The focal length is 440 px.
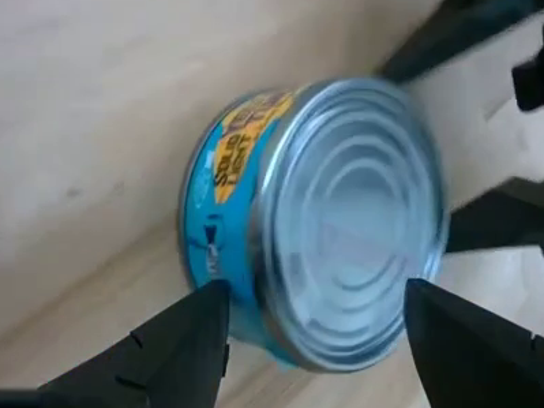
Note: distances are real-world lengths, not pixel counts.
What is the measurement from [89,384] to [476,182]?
0.715ft

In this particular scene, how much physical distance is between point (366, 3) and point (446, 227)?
87 mm

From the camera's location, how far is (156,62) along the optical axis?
11.4cm

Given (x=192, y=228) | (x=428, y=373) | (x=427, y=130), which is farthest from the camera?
(x=427, y=130)

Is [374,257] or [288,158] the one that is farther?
[374,257]

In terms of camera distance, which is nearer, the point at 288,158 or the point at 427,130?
the point at 288,158

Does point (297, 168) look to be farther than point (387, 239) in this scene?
No

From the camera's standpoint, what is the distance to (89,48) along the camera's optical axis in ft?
0.339

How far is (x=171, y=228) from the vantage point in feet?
0.391

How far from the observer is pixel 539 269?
29.5 cm

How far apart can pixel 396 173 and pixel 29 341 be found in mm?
104

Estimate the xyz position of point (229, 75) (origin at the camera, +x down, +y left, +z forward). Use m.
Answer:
(-0.037, 0.012, 0.128)

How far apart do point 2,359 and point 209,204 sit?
0.057 metres

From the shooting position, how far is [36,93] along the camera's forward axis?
0.097 metres

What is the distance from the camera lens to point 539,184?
186 millimetres

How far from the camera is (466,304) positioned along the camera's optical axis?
0.088 m

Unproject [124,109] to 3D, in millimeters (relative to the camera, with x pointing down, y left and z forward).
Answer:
(-23, 36, 110)

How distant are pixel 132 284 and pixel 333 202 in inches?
2.20

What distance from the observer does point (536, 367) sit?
62mm

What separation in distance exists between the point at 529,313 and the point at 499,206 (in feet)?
0.523

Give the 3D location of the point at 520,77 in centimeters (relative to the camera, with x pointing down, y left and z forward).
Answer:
(-5.9, -11.5, 20.4)

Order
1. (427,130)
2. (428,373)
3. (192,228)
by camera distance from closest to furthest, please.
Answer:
(428,373) → (192,228) → (427,130)

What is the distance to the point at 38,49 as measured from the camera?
97 millimetres
